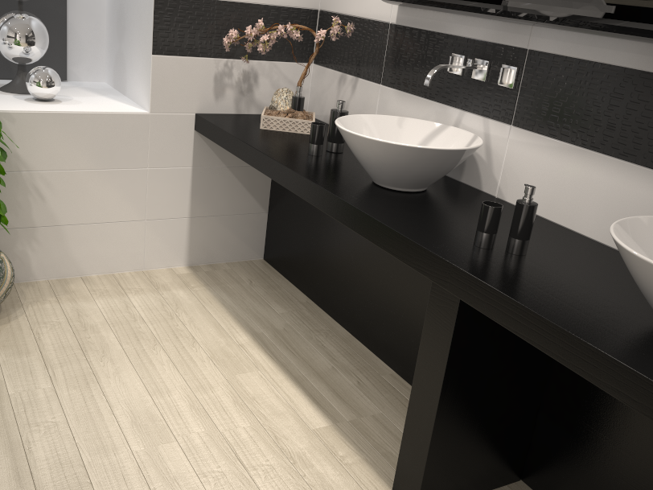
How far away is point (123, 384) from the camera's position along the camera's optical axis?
275cm

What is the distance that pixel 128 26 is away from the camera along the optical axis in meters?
3.67

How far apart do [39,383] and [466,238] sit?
1.69 metres

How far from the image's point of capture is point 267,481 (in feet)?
7.66

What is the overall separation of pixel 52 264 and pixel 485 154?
215 centimetres

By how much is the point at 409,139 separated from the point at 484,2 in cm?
63

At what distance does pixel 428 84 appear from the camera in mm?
2662

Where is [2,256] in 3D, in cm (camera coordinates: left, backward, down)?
(141, -307, 5)

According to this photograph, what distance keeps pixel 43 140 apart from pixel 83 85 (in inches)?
31.5

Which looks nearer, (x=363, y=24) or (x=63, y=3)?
(x=363, y=24)

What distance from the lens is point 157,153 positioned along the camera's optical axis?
358cm

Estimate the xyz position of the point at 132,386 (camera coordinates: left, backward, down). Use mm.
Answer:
(753, -2744, 549)

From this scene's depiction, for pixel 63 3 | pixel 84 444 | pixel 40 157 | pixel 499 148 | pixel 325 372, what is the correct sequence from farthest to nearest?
pixel 63 3, pixel 40 157, pixel 325 372, pixel 499 148, pixel 84 444

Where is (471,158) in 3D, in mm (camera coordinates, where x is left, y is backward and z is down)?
(-580, -2869, -344)

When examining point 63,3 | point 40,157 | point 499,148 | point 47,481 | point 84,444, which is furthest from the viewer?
point 63,3

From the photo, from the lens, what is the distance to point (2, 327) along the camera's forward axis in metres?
3.04

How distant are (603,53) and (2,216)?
2.47 m

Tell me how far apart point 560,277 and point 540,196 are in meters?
0.63

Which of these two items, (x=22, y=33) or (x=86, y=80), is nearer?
(x=22, y=33)

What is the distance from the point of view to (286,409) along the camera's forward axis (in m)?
2.74

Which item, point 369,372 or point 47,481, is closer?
point 47,481

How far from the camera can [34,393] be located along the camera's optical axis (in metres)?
2.62

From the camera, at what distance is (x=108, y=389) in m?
2.71
